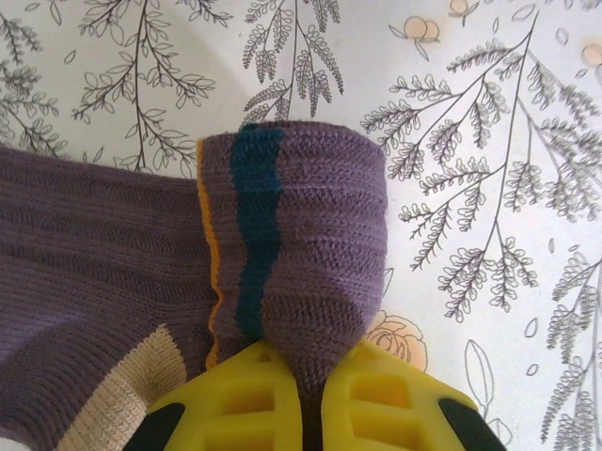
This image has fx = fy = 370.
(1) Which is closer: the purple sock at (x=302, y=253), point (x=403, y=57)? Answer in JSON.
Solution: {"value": "purple sock at (x=302, y=253)"}
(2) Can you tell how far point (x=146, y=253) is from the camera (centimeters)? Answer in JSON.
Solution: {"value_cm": 10.5}
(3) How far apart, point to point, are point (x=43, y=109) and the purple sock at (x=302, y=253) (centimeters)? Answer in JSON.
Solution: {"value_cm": 10.9}
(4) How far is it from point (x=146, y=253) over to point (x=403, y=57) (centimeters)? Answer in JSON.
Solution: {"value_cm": 11.1}
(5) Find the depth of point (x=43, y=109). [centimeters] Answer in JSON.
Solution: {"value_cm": 12.2}
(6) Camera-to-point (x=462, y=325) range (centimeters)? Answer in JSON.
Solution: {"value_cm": 11.9}
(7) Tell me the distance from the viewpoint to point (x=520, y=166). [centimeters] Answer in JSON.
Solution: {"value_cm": 13.0}
